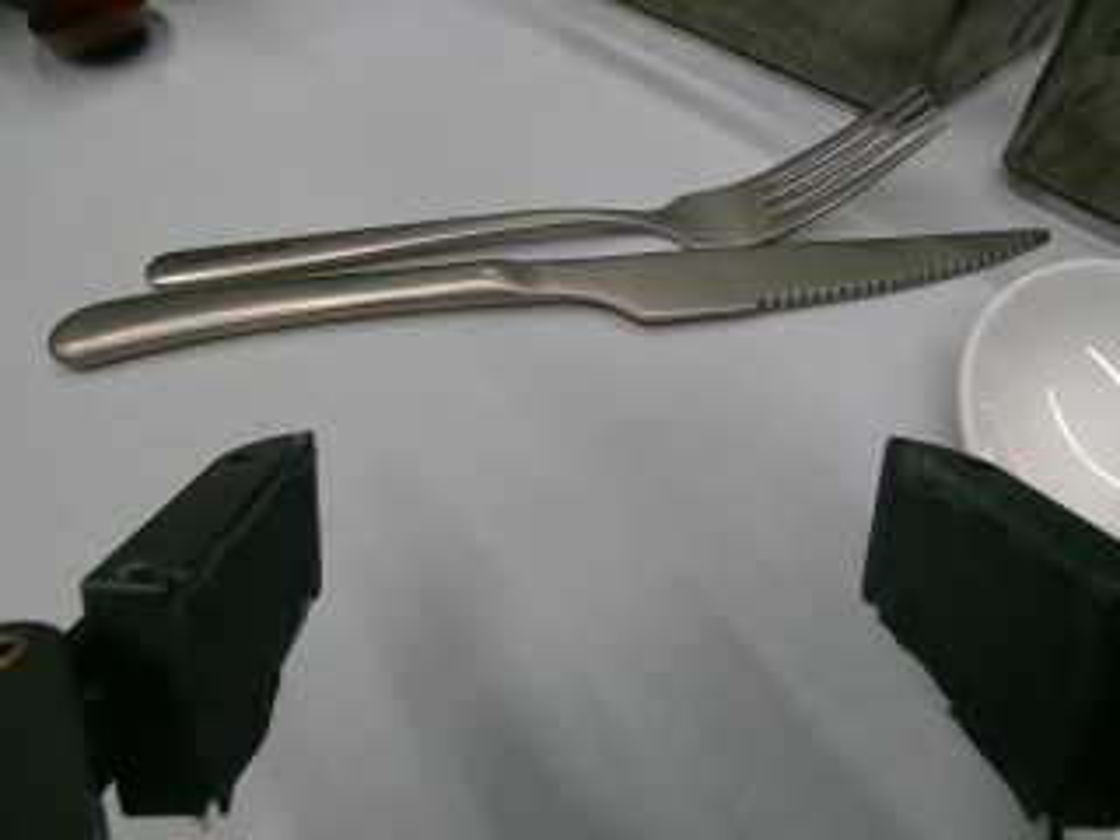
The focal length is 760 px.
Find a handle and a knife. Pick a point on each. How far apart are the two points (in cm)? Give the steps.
Handle: pixel (138, 323), depth ≈ 17.8 cm
Knife: pixel (670, 288), depth ≈ 16.9 cm
Offset across the image ≈ 12.3 cm
Depth offset = 17.8 - 16.9 = 0.9 cm
Straight-line distance = √(offset across the image² + depth offset²) = √(12.3² + 0.9²) = 12.3 cm
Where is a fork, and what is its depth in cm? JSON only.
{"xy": [750, 211], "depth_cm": 18.2}
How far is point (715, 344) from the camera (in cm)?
16.1
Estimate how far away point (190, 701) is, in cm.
6.3
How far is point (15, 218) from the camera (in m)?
0.22
